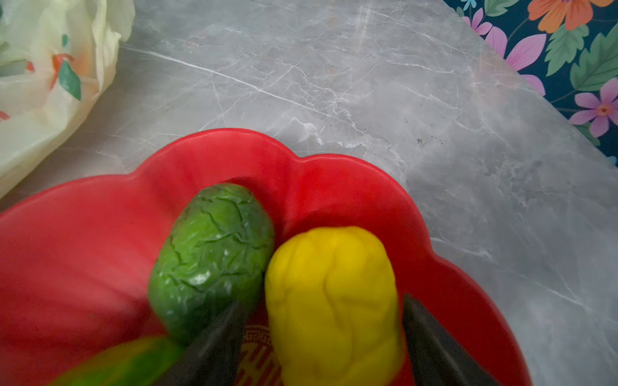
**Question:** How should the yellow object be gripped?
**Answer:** Gently, from both sides, without squeezing hard

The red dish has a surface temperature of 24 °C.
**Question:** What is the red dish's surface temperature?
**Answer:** 24 °C

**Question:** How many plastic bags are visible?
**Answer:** There is one plastic bag.

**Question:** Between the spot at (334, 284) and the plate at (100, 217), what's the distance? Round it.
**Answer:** Approximately 12 centimetres

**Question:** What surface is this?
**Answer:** A grey marble-patterned surface

